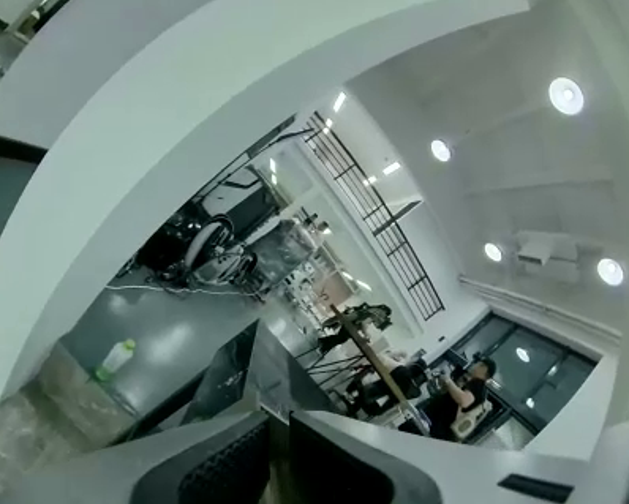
The additional distance from the camera to the spot at pixel 305,152, beyond the spot at pixel 60,210, is 19.4 ft.
Relative to the camera, the spot at pixel 440,195 sits at a depth of 22.8 ft.
The segment joining the spot at pixel 318,179 and the spot at pixel 476,266 has a length of 18.2 ft.
The photo places the spot at pixel 476,266 at a depth of 23.2 ft.
The camera sees the spot at pixel 369,97 at a depth of 21.3 ft.
The spot at pixel 318,179 has a depth from the camera of 21.0 ft.
